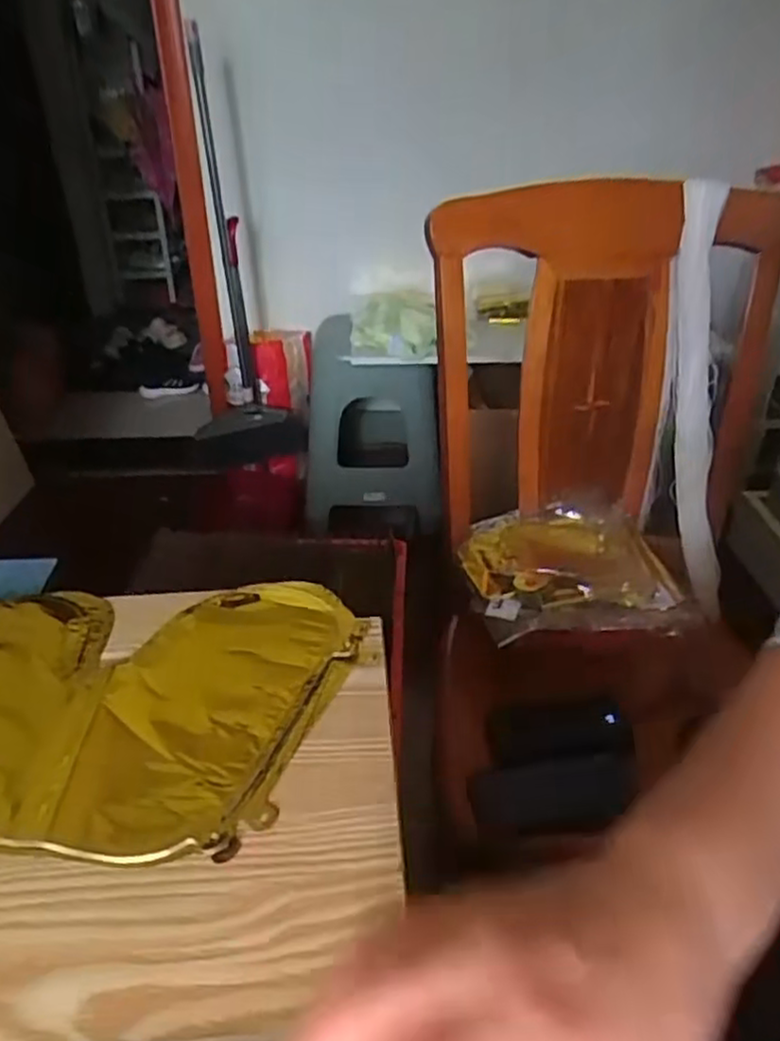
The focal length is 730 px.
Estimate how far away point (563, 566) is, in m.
0.949
